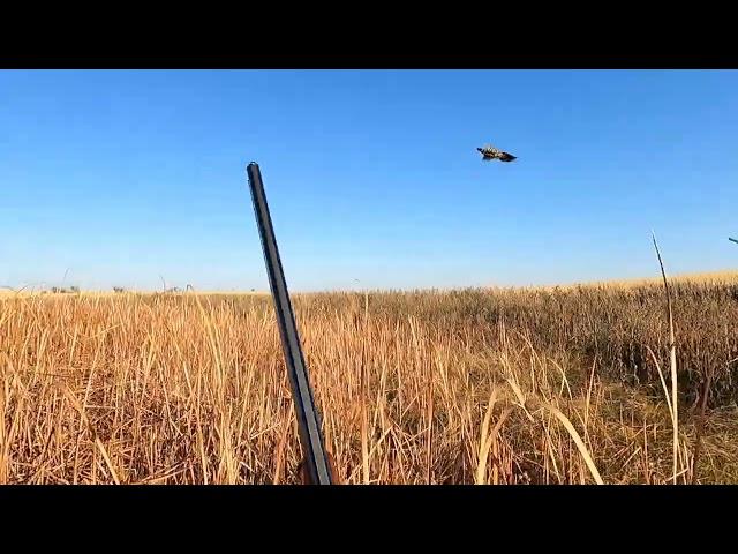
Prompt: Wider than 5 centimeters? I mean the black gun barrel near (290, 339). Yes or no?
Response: No.

